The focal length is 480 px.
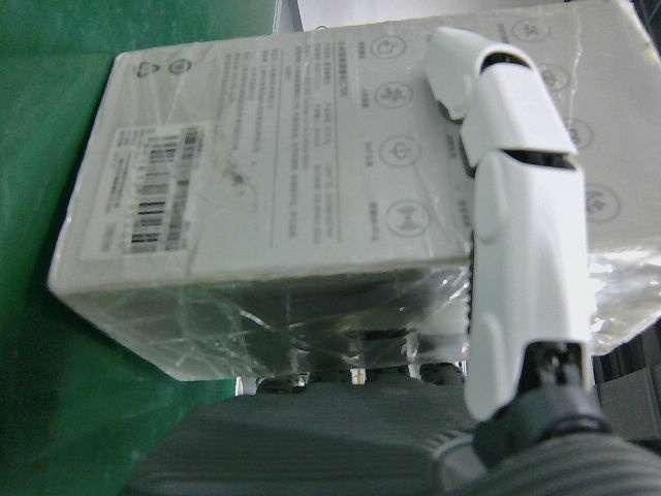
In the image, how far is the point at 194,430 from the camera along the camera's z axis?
0.297 feet

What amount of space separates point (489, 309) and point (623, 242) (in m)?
0.035

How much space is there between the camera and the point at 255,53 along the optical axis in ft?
0.404

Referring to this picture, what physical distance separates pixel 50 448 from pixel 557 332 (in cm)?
10.9

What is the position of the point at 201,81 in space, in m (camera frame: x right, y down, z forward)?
(-0.032, -0.042, 0.118)

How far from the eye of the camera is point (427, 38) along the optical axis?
0.121 metres

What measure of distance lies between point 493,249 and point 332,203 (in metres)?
0.034

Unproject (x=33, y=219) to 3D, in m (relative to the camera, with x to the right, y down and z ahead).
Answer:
(-0.063, -0.007, 0.101)

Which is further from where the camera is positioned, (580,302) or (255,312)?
(255,312)

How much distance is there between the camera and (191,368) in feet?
0.459

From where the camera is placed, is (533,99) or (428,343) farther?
(428,343)

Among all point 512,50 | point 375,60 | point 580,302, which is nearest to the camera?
point 580,302

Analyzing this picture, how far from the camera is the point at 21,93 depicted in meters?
0.099

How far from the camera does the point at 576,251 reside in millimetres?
70

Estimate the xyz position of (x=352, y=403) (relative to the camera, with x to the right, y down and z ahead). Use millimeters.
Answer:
(4, 31, 98)

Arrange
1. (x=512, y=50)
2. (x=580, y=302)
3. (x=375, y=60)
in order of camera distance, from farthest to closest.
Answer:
(x=375, y=60), (x=512, y=50), (x=580, y=302)

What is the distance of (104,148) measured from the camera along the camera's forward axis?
108 mm

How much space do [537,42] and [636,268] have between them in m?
0.060

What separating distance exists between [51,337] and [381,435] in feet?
0.251

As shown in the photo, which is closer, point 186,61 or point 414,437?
point 414,437

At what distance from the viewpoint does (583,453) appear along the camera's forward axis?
61mm

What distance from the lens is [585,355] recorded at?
0.066 meters

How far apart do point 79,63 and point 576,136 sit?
4.68 inches
